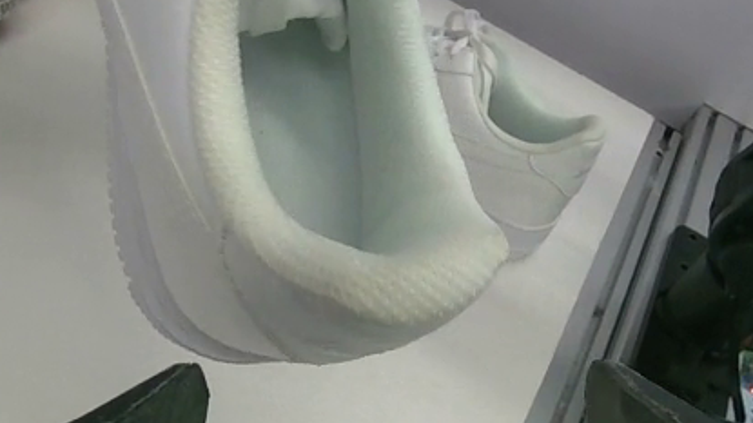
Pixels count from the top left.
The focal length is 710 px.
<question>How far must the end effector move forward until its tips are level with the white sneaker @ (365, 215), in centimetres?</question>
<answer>3.8 centimeters</answer>
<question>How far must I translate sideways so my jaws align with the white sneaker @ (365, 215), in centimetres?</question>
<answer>0.7 centimeters left</answer>
